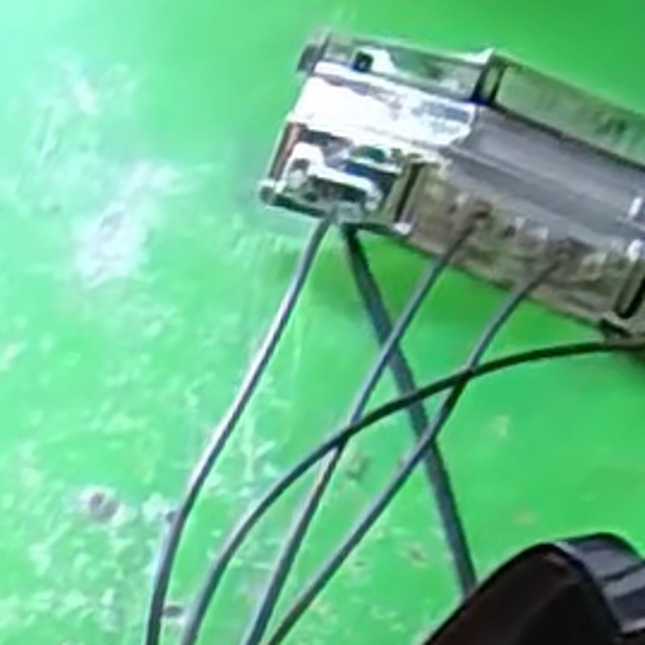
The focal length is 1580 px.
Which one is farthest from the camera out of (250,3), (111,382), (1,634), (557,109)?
(250,3)

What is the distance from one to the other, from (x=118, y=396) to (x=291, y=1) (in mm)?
116

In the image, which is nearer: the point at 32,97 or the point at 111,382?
the point at 111,382

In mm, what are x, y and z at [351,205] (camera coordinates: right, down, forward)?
(5, -22, 305)

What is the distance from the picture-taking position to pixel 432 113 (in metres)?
0.308

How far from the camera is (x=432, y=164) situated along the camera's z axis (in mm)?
304

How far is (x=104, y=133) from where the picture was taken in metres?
0.320

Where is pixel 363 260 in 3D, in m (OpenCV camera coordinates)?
(0.008, -0.012, 0.310)

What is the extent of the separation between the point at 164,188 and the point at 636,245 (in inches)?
3.55

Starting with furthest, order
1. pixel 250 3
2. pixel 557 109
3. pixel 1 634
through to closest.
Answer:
pixel 250 3, pixel 557 109, pixel 1 634

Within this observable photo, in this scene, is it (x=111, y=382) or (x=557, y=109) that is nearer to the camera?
(x=111, y=382)

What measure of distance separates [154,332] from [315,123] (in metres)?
0.050

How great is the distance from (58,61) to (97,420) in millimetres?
92

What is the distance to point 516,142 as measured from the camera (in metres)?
0.312

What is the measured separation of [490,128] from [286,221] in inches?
1.68

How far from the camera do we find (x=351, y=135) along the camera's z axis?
305 millimetres

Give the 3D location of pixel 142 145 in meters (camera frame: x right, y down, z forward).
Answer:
(-0.036, -0.035, 0.320)

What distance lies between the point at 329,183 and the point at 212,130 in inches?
1.36

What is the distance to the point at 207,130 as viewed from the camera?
0.325 metres

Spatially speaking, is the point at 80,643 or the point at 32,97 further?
the point at 32,97

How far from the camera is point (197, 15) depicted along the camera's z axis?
34.5 centimetres

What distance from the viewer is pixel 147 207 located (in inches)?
12.19

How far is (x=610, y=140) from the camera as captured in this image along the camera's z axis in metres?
0.309
